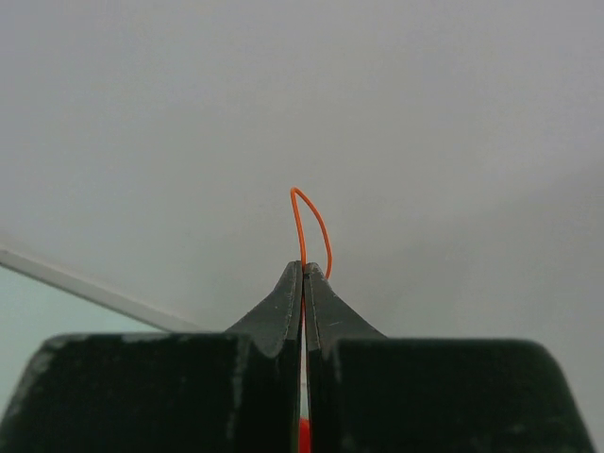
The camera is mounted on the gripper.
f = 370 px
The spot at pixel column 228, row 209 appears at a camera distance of 39.3 cm.
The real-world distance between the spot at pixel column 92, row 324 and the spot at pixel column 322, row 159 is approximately 43.1 cm.
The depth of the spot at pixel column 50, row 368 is 3.3 cm.
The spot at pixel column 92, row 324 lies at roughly 52.7 cm from the camera.
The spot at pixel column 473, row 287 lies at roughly 35.5 cm from the camera.
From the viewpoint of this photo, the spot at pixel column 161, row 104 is 34.1 cm away.
